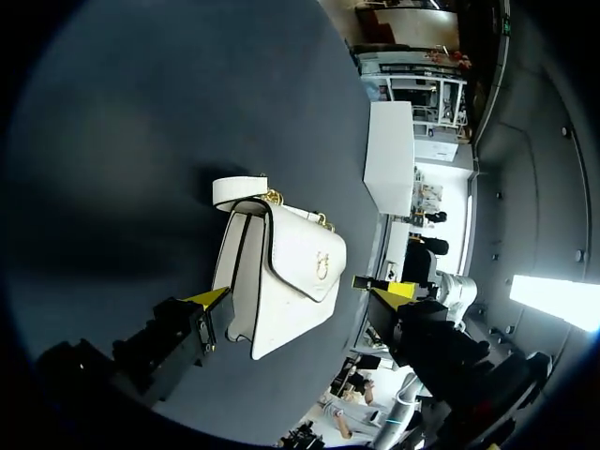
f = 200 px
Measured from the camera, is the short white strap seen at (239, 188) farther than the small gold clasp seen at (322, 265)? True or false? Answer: false
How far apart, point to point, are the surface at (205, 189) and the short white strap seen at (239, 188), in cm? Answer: 3.1 cm
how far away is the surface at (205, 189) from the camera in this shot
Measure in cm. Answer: 15.1 cm
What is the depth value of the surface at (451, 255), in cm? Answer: 406.5 cm
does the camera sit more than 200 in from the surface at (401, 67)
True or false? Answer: false
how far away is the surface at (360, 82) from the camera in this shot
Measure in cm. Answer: 46.7 cm
